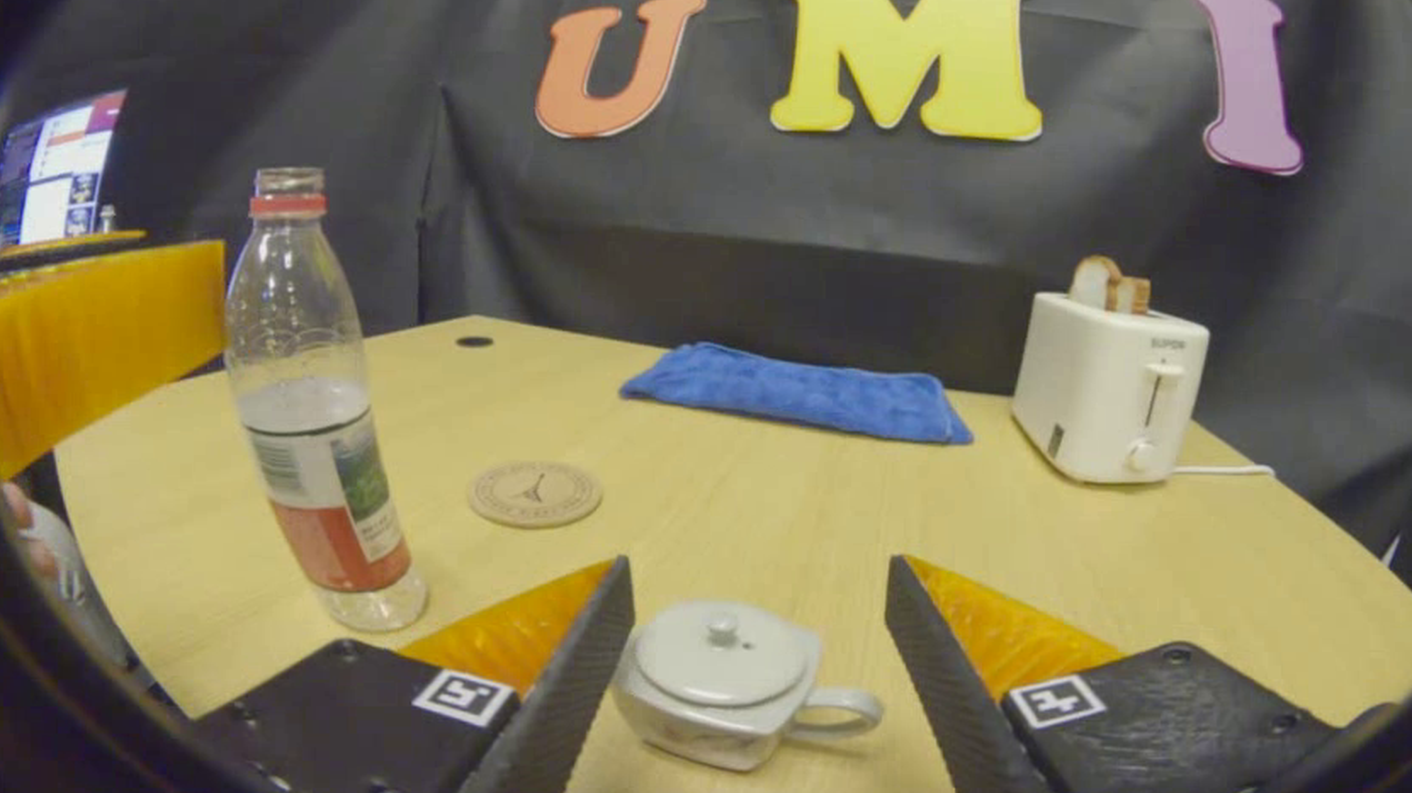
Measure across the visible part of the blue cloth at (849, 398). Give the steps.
Physical span ~ 33.8 cm
Opposite edges: (649, 368), (957, 415)
Span in the image = sqrt((957 - 649)**2 + (415 - 368)**2) = 312 px
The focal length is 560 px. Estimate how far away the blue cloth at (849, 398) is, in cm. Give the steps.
Depth = focal length * physical span / span in the image = 560 * 33.8 / 312 = 60.7 cm
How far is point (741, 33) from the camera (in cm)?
73.3
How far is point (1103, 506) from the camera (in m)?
0.38
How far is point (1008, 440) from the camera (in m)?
0.52
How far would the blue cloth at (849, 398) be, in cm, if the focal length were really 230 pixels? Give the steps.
Depth = focal length * physical span / span in the image = 230 * 33.8 / 312 = 24.9 cm
